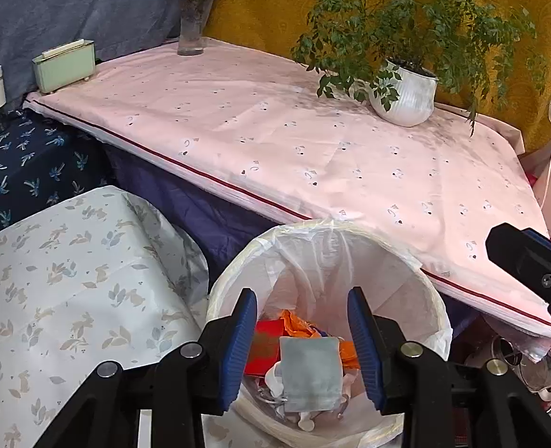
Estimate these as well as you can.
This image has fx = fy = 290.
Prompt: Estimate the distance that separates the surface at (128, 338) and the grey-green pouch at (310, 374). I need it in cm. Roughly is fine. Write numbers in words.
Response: twenty centimetres

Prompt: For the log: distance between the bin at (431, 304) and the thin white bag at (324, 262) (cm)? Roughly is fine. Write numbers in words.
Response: fifteen centimetres

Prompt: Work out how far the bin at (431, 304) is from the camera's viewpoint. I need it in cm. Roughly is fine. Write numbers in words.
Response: twenty-nine centimetres

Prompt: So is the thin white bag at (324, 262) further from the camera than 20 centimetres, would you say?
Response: yes

